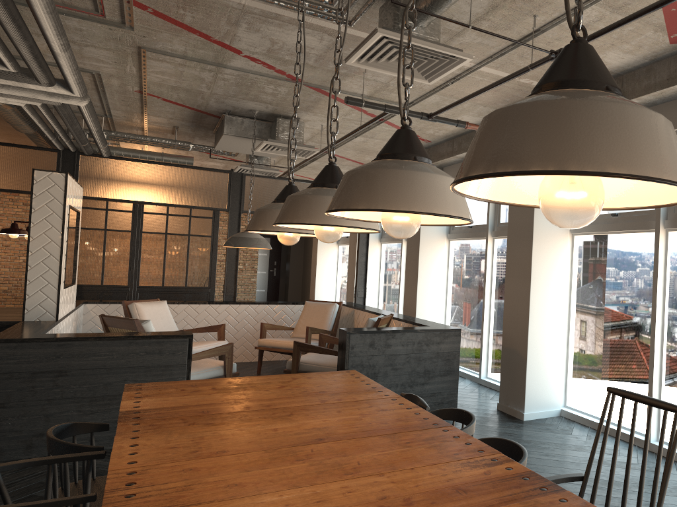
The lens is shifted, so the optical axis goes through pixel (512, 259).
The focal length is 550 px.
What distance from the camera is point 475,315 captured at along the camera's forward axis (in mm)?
7277

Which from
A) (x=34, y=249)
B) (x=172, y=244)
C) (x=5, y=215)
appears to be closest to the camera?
(x=34, y=249)

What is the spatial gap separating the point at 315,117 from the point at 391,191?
18.7ft

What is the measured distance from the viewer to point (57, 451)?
2049 mm

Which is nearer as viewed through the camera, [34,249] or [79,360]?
[79,360]

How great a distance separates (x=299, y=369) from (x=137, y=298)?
15.4ft

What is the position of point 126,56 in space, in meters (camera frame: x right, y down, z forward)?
(-3.27, -1.72, 4.65)

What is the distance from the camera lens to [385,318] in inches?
227

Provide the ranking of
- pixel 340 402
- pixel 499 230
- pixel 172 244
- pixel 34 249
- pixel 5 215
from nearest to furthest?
pixel 340 402
pixel 34 249
pixel 499 230
pixel 172 244
pixel 5 215

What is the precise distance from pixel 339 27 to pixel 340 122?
4.87m

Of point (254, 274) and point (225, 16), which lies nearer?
point (225, 16)

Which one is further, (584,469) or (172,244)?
(172,244)

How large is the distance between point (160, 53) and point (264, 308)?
407cm

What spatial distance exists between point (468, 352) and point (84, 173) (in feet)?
18.3

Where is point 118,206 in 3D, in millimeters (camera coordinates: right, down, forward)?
(-5953, -796, 8286)

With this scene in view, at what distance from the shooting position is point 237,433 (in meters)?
2.04

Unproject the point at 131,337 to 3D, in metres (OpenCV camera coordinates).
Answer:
(-2.82, 0.58, 4.07)

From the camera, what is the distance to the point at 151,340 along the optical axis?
4.14 meters

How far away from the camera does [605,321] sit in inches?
205

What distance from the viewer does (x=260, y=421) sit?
2201mm

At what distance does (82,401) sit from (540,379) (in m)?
3.65

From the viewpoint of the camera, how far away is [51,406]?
382 centimetres

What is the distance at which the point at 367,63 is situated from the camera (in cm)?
348
